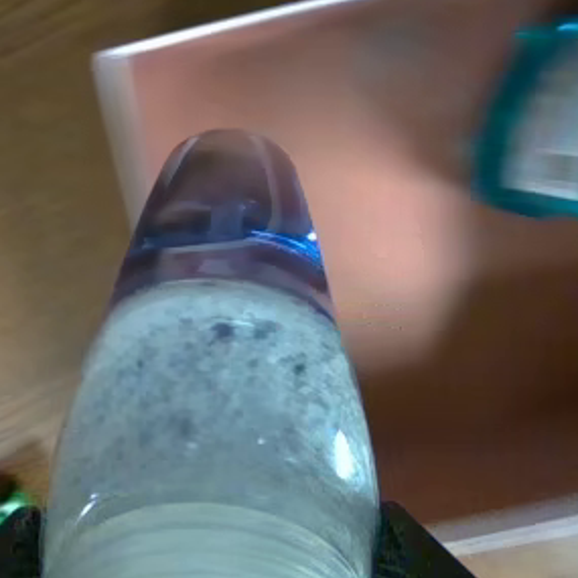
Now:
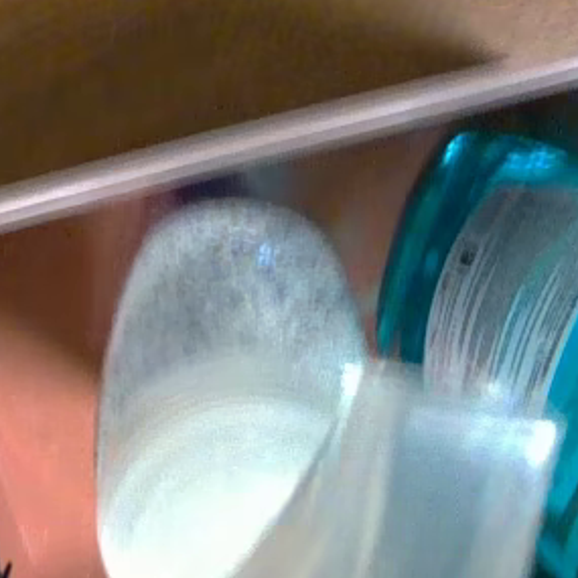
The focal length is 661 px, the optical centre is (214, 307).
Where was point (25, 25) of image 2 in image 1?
out of view
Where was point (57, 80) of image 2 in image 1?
out of view
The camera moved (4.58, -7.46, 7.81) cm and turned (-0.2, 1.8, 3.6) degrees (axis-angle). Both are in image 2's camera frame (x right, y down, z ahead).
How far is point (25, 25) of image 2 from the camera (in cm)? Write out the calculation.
Same point in image 1: out of view, so can't triangulate
Estimated depth ≈ 18.9 cm
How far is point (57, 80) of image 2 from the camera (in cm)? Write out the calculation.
Same point in image 1: out of view, so can't triangulate
Estimated depth ≈ 19.3 cm
